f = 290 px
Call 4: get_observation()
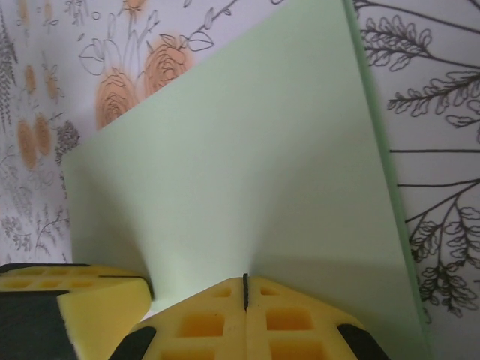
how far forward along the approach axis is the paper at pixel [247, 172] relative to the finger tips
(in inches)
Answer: Around 0.6 in forward.
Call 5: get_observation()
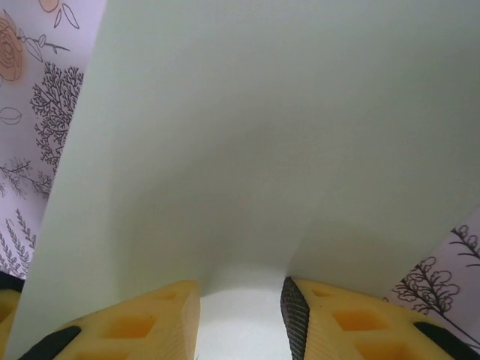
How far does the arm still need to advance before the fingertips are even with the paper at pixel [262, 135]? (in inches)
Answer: 0.4 in more.
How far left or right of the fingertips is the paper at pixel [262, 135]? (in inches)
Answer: About 0.2 in to the right, I think.
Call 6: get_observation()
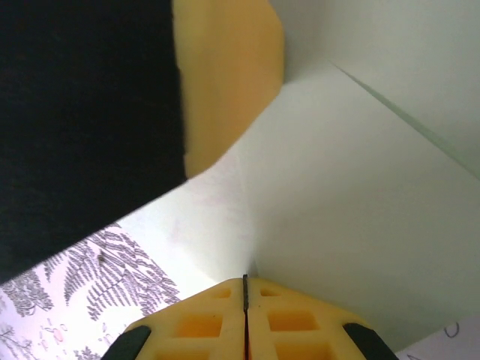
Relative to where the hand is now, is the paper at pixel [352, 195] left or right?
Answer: Right.
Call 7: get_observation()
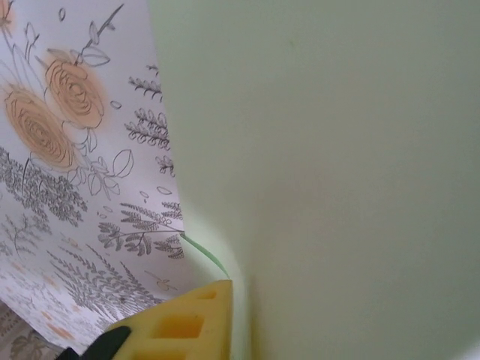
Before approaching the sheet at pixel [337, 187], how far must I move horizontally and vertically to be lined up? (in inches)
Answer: 1.0 in to the right and 1.4 in up in the gripper's own frame.
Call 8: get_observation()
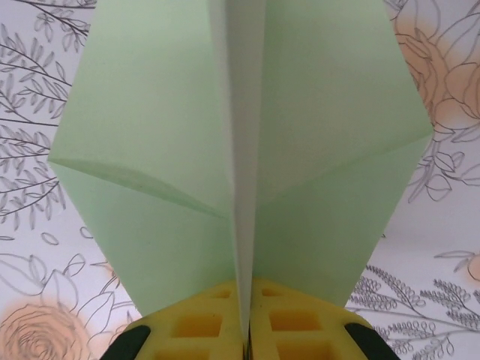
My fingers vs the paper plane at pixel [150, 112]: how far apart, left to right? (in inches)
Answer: My estimate is 1.0 in to the left.
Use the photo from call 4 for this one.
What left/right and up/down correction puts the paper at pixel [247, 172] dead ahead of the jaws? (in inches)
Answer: It needs 0.0 in to the right and 1.3 in up.
